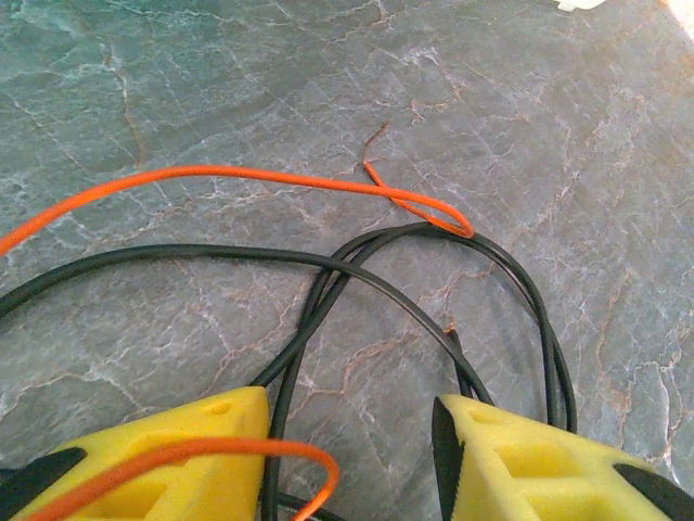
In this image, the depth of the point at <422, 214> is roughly 0.15m.
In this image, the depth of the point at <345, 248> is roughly 0.13m.
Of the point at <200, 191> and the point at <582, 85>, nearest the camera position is the point at <200, 191>.
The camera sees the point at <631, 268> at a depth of 0.20m.
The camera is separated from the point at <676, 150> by 0.28m.
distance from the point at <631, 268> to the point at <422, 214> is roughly 0.12m
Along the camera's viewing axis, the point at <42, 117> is 0.11m out.
